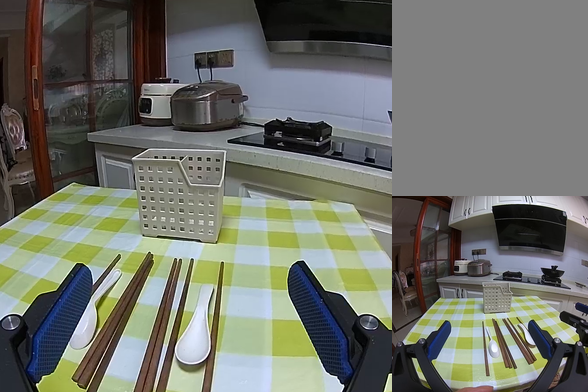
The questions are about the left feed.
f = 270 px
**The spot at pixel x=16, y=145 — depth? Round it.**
2.77 metres.

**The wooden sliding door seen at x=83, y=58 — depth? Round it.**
1.29 metres.

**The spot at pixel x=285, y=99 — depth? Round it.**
1.21 metres.

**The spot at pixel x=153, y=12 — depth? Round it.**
1.45 metres.

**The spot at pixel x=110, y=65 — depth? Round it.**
1.45 metres.

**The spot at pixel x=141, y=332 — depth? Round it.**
0.29 metres.

